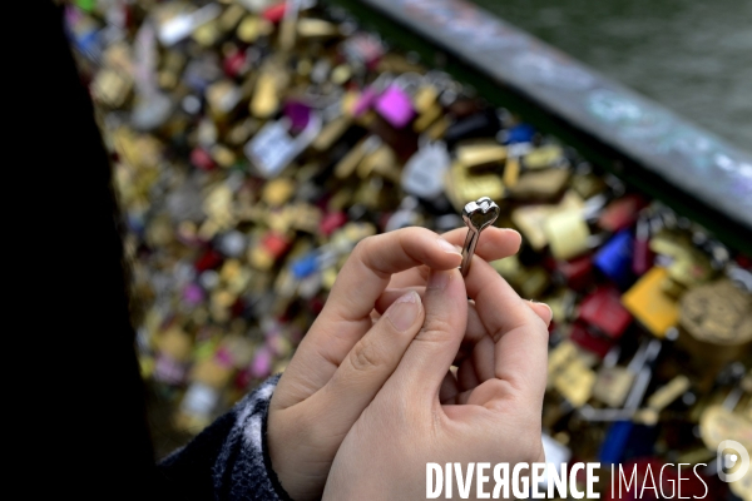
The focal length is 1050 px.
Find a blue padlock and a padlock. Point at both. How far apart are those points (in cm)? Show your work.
Blue padlock: at (617, 258), depth ≈ 68.6 cm
Padlock: at (280, 144), depth ≈ 100.6 cm
Difference in the image plane ≈ 27.2 cm
Depth difference = 100.6 - 68.6 = 32.0 cm
Total distance = sqrt(difference in the image plane^2 + depth difference^2) = sqrt(27.2^2 + 32.0^2) = 42.0 cm
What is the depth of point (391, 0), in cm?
87.3
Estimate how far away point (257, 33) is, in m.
1.06
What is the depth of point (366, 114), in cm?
89.4
